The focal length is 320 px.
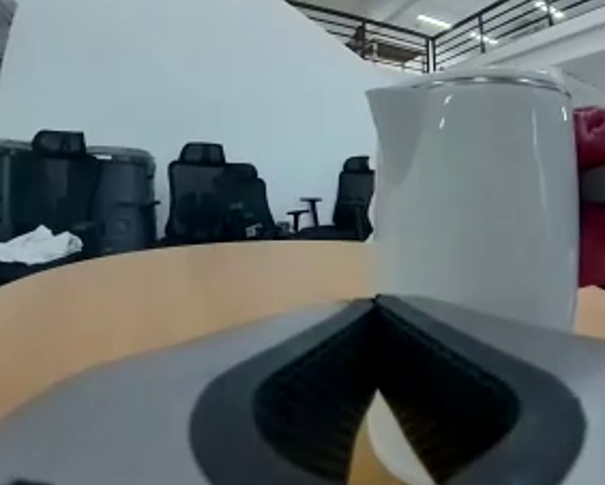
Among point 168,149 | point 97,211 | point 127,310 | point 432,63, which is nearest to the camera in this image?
point 127,310

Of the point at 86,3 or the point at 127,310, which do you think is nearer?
the point at 127,310

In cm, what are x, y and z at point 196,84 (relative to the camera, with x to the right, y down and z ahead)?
(-104.0, -138.9, 277.4)

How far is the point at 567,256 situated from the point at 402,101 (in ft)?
0.432

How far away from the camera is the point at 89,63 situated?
2.433 metres

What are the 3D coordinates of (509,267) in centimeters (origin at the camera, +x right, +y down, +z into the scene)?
(10.4, 1.8, 15.0)

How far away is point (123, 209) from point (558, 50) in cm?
498.9

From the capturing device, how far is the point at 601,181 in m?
0.160

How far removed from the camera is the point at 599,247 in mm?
176

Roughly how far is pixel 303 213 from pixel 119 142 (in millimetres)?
1747

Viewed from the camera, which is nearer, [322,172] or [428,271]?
[428,271]

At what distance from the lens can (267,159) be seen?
3.133 metres

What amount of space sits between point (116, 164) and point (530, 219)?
7.897 feet

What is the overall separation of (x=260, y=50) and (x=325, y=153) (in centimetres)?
126.8

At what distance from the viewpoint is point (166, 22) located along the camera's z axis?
2551 mm

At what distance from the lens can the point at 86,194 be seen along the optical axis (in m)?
2.019

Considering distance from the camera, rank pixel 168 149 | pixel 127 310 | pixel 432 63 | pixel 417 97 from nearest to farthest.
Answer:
pixel 417 97 < pixel 127 310 < pixel 168 149 < pixel 432 63

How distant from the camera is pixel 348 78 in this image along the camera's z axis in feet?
10.805

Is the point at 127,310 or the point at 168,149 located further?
the point at 168,149

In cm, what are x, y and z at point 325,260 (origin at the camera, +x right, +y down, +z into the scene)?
(5.9, 5.0, 89.6)

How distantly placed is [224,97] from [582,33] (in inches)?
167.28

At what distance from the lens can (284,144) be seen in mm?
3165

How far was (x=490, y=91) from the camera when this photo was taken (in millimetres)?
131
